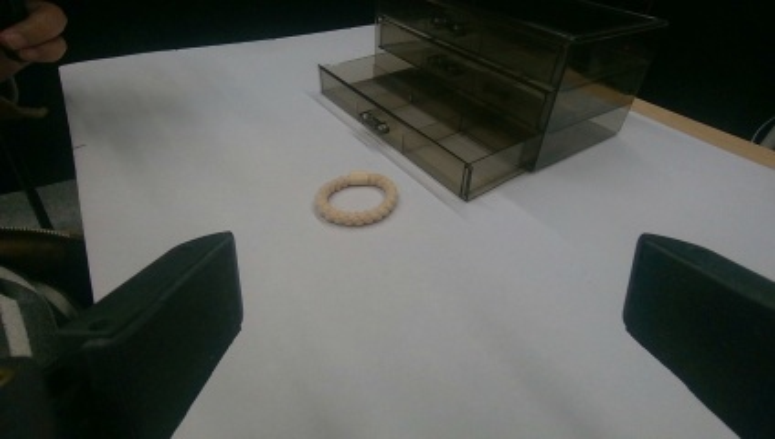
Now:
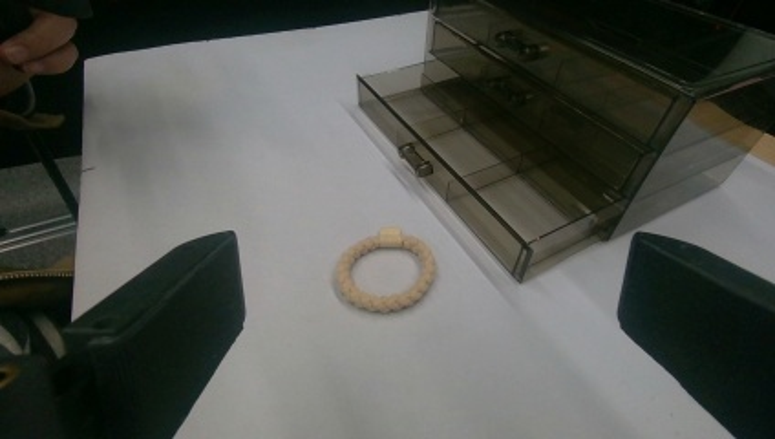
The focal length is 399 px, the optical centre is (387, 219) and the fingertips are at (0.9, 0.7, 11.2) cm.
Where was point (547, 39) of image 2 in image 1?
[470, 17]
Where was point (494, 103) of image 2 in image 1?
[435, 79]
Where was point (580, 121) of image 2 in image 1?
[500, 79]
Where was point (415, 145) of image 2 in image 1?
[373, 111]
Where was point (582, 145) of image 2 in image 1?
[504, 97]
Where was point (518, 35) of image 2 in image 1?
[448, 18]
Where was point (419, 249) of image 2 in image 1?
[382, 182]
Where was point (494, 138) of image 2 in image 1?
[437, 105]
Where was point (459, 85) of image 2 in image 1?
[407, 73]
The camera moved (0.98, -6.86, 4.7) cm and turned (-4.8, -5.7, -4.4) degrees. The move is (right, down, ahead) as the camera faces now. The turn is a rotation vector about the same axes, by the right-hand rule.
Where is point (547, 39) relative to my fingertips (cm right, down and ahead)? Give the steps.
Match in image 1: (470, 17)
Lens distortion: small
Corrected for the turn = (470, 17) rotated by (4.8, 5.7, 4.4) degrees = (536, -24)
Disparity in y = -24 - 39 = -63 px
Pixels from centre = -24 - 219 = -243 px
Depth = (focal length * move down - pixels from centre * move ahead) / disparity = (399 * (-6.86) - (-243) * 4.7) / (-63) = (-2737.14 - (-1142.1)) / (-63) = -1595.04 / (-63) = 25.3 cm
Right of the camera ~ 10.3 cm
Down from the camera ~ -11.6 cm
From the fingertips = (right, down, depth) - fingertips = (10.3, -11.6, 25.3) - (0.9, 0.7, 11.2) = (9.4, -12.3, 14.1) cm
Between the fingers? no
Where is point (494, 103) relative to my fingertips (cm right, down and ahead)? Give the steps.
Match in image 1: (435, 79)
Lens distortion: small
Corrected for the turn = (435, 79) rotated by (4.8, 5.7, 4.4) degrees = (491, 43)
Disparity in y = 43 - 103 = -60 px
Pixels from centre = 43 - 219 = -176 px
Depth = (focal length * move down - pixels from centre * move ahead) / disparity = (399 * (-6.86) - (-176) * 4.7) / (-60) = (-2737.14 - (-827.2)) / (-60) = -1909.94 / (-60) = 31.8 cm
Right of the camera = (x - centre x) * depth / focal length = (494 - 387) * 31.8 / 399 = 8.5 cm
Down from the camera = (y - centre y) * depth / focal length = (103 - 219) * 31.8 / 399 = -9.2 cm
From the fingertips = (right, down, depth) - fingertips = (8.5, -9.2, 31.8) - (0.9, 0.7, 11.2) = (7.6, -9.9, 20.6) cm
Between the fingers? no
